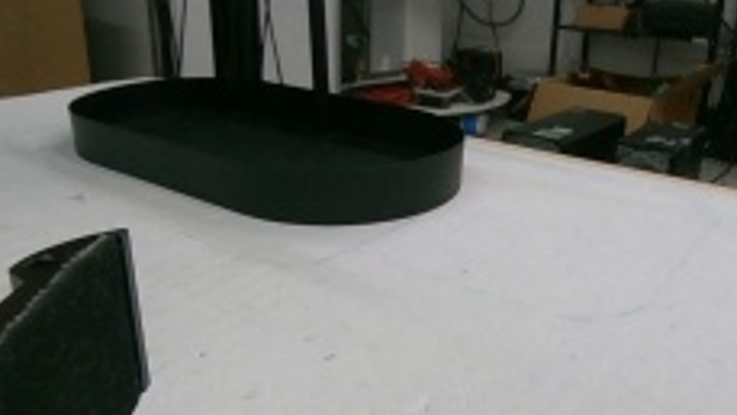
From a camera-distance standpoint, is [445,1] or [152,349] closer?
[152,349]

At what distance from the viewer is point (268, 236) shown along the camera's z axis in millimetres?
346

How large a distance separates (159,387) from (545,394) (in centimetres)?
12.5

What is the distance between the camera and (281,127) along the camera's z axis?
0.534 m

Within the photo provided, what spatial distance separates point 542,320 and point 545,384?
0.044 meters

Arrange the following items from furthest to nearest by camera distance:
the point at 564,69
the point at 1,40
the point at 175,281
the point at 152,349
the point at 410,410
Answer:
the point at 564,69, the point at 1,40, the point at 175,281, the point at 152,349, the point at 410,410

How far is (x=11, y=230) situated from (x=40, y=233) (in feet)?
0.053

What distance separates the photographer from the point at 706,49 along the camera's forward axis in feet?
9.144

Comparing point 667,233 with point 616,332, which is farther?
point 667,233

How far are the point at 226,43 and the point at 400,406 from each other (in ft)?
4.663

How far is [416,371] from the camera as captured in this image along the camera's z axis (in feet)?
0.774

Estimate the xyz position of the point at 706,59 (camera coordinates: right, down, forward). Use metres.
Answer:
(1.341, -0.586, 2.722)

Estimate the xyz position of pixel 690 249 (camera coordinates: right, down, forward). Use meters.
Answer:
(0.154, 0.020, 0.328)

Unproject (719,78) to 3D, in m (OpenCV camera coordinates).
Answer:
(1.304, -0.477, 2.546)

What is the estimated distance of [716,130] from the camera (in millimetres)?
2574

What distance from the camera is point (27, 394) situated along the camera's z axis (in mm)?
70

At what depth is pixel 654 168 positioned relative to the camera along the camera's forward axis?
1660 millimetres

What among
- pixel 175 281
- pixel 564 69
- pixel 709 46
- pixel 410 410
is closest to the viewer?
pixel 410 410

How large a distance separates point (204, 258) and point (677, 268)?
21.4cm

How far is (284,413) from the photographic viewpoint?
21.5 centimetres

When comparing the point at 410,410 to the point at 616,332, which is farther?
the point at 616,332

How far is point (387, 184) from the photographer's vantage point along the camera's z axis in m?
0.356

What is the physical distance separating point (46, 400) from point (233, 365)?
17.1cm
